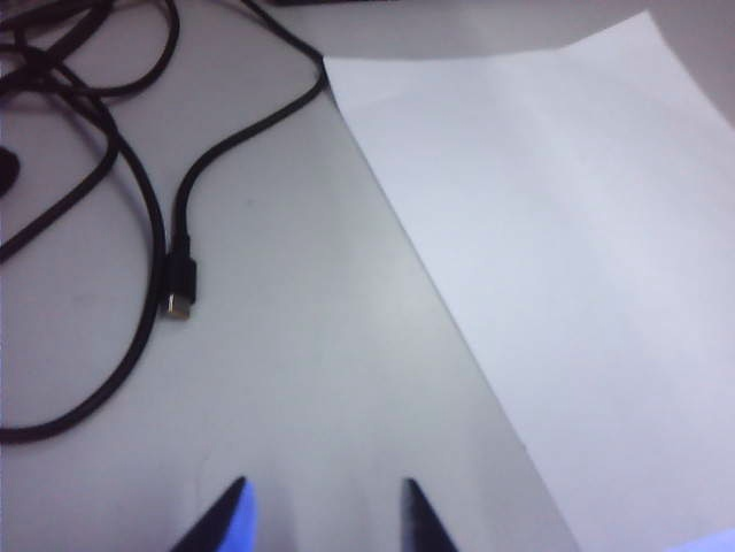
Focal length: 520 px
[request] The wrinkled paper located at (550, 253) — depth?
[reply] About 8.5 inches.
[request] Quick one: depth of the spot at pixel (144, 150)?
[reply] About 8.6 inches.
[request] i need the depth for the spot at pixel (92, 140)
[reply] About 8.5 inches.
[request] Quick check: how far is the wrinkled paper located at (550, 253) from the spot at pixel (456, 454)?
[reply] About 3.8 inches.
[request] Which lies at a shorter distance from the camera: the spot at pixel (399, 236) or the spot at pixel (709, 163)?
[reply] The spot at pixel (399, 236).
[request] Need the farther of the spot at pixel (456, 454) and the spot at pixel (474, 207) from the camera.
[reply] The spot at pixel (474, 207).
